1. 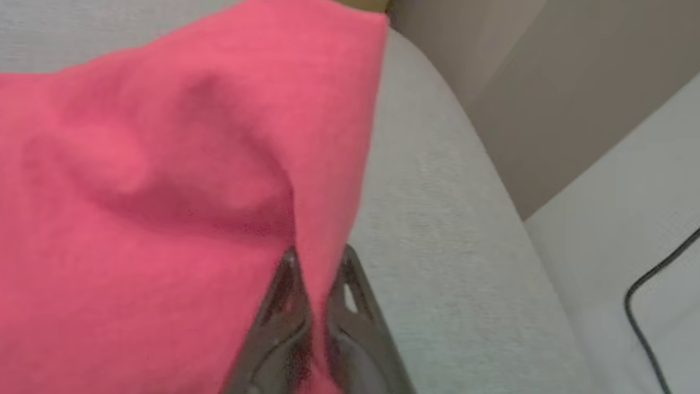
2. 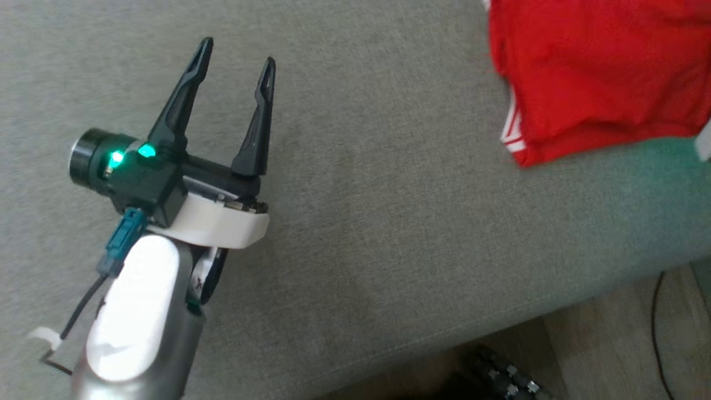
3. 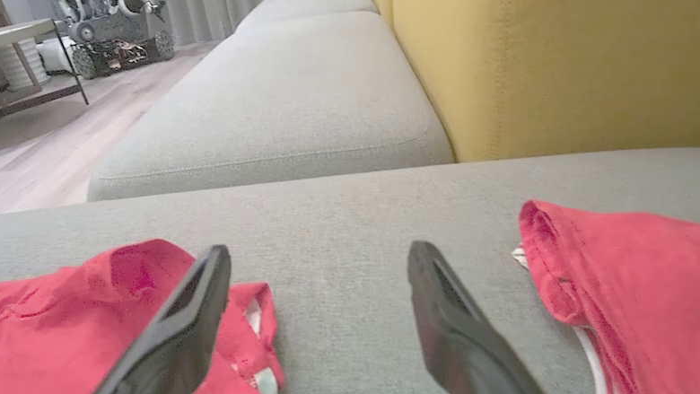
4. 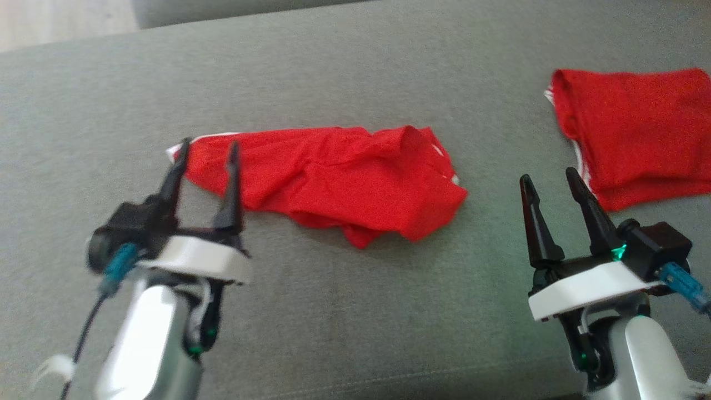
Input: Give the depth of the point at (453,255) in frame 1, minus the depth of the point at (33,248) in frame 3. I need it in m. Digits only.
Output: -0.144
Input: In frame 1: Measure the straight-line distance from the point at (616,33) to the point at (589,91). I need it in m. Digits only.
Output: 0.063
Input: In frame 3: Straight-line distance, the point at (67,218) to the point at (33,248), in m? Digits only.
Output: 0.061
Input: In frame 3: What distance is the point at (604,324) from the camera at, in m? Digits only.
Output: 0.217
